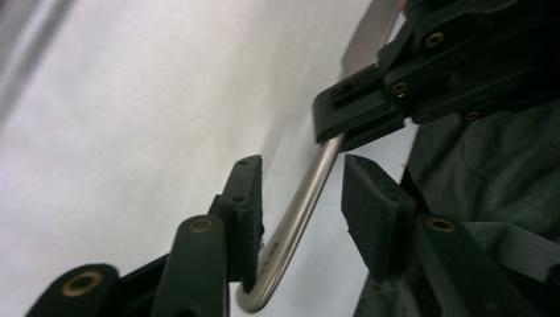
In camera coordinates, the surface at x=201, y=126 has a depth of 17.0 centimetres.
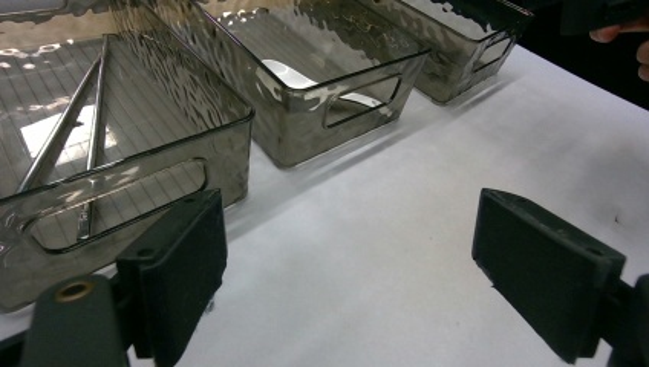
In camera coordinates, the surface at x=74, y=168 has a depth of 23.0 centimetres.
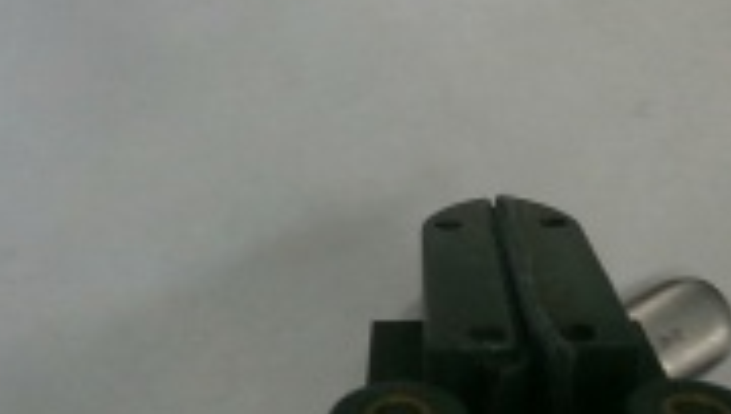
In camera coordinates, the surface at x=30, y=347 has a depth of 10.8 centimetres.
